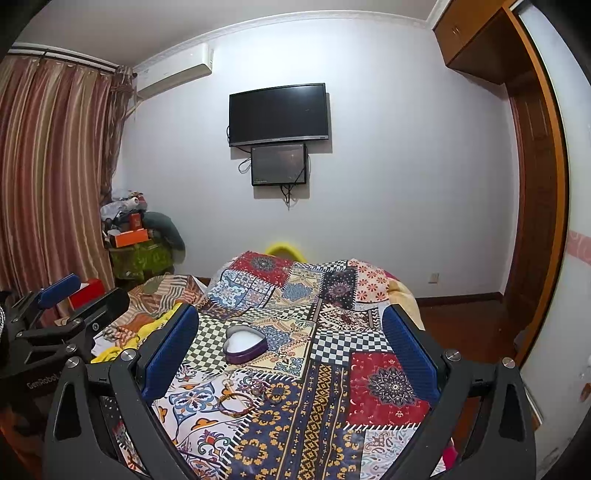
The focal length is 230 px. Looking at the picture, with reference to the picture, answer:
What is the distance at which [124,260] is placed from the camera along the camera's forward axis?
4.990 feet

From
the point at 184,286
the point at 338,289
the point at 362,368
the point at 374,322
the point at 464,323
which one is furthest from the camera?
the point at 464,323

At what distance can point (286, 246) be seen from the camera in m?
1.743

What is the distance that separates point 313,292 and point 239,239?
1057 mm

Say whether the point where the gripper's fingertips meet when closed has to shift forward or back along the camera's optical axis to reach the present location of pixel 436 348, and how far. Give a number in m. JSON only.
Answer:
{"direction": "back", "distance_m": 0.058}

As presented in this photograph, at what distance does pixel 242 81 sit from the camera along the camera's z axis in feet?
4.857

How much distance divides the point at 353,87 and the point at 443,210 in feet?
3.777

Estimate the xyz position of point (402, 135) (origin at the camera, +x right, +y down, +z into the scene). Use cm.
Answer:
(83.4, -79.0, 137.6)

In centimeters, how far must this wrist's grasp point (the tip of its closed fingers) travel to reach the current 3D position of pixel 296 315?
51.8

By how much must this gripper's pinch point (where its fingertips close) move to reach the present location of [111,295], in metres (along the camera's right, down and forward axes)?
(-0.119, -0.002, -0.013)

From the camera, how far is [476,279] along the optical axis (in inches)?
59.02

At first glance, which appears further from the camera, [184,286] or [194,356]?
[184,286]

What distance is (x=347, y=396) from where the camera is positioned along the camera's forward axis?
0.327m

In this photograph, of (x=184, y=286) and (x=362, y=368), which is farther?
(x=184, y=286)

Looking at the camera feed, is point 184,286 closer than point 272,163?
Yes

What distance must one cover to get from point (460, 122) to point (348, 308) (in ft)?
5.628

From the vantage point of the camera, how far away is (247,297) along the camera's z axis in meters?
0.799

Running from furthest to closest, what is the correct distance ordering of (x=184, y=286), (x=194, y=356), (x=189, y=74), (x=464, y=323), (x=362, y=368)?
(x=189, y=74), (x=464, y=323), (x=184, y=286), (x=194, y=356), (x=362, y=368)

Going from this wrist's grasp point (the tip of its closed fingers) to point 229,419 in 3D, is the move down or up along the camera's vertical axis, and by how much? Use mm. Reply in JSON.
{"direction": "down", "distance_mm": 217}

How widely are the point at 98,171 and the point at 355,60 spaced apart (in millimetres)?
2421

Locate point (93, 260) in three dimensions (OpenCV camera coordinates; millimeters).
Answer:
(-1657, 136, 1420)

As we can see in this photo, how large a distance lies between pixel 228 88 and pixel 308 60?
0.688 m

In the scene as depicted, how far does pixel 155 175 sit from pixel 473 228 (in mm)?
2827

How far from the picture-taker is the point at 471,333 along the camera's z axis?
1194 mm

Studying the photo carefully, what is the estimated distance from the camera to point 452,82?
3.741 feet

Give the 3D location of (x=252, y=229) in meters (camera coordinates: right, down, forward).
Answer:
(-0.278, -0.115, 1.763)

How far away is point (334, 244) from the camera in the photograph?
5.500 feet
